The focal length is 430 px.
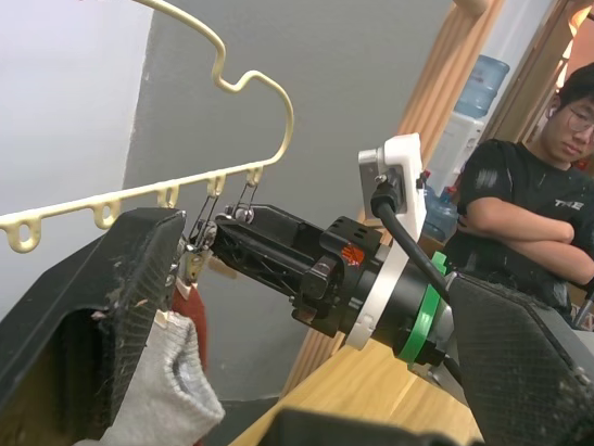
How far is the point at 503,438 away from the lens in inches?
3.14

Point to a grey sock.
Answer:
(158,415)

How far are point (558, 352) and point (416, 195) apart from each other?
14.3 cm

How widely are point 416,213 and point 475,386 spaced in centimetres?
12.2

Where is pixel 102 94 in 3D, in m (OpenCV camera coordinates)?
(-0.311, -0.205, 0.682)

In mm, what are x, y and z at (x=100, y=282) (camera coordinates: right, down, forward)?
(-31, 9, 67)

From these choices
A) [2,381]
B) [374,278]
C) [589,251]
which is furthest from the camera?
[589,251]

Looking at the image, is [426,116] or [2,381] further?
[426,116]

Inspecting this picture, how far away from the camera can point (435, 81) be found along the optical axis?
48.4 cm

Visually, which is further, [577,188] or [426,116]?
[577,188]

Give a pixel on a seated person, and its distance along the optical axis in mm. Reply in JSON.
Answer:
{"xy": [538, 204], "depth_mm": 1047}

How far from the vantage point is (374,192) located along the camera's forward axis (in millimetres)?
205

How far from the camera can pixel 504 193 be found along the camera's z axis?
1.048 meters

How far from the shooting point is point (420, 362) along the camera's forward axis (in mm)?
231

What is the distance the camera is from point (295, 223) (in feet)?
0.816

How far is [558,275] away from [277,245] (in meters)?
1.040

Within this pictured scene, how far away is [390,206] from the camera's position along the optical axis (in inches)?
7.62

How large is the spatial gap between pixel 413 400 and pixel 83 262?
0.468 m

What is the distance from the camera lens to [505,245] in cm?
106.4
